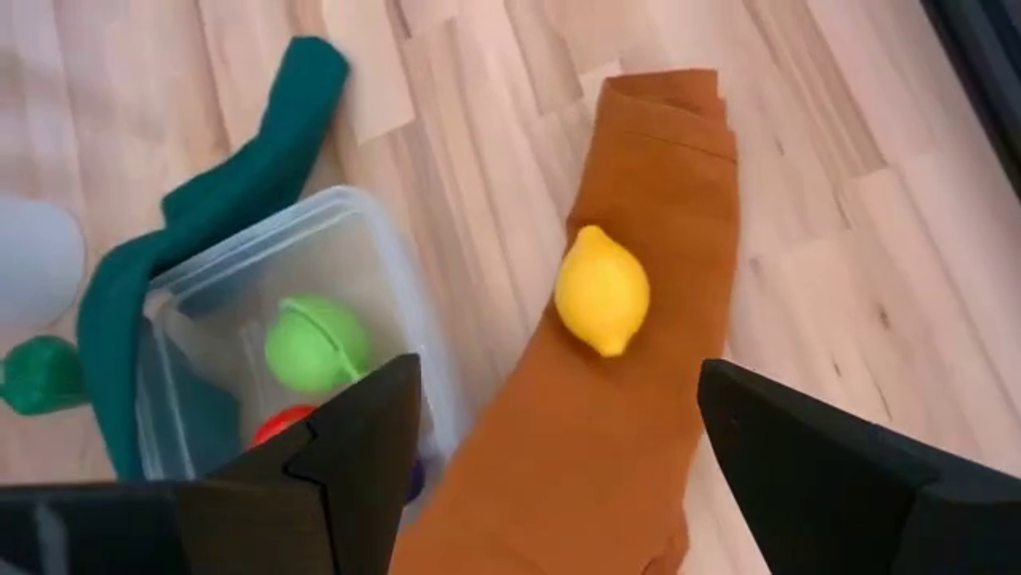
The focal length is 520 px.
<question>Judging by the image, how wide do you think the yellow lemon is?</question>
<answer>~45 millimeters</answer>
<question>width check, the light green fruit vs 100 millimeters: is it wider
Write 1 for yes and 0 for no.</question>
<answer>0</answer>
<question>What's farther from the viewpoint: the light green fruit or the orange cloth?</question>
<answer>the light green fruit</answer>
